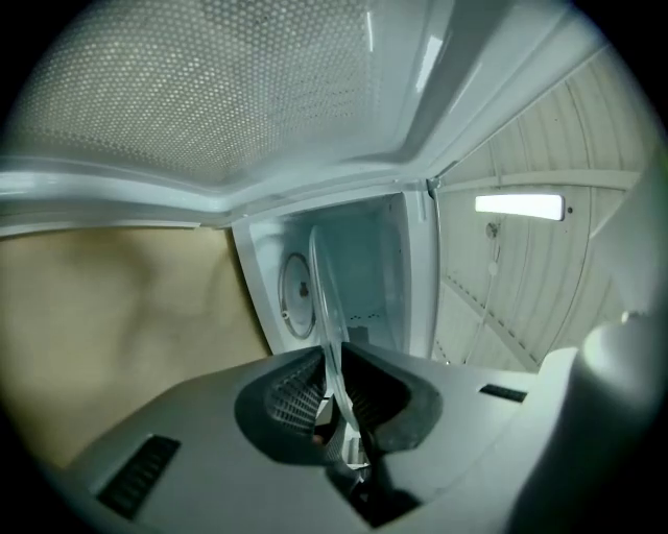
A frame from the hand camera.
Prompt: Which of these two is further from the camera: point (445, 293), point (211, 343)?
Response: Point (445, 293).

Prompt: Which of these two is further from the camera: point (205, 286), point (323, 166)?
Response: Point (205, 286).

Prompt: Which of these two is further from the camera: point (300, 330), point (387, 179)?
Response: Point (300, 330).

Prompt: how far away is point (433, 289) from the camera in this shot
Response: 167 millimeters.

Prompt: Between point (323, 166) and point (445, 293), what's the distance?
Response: 4191 millimeters.

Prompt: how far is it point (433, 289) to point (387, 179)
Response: 132 millimeters.

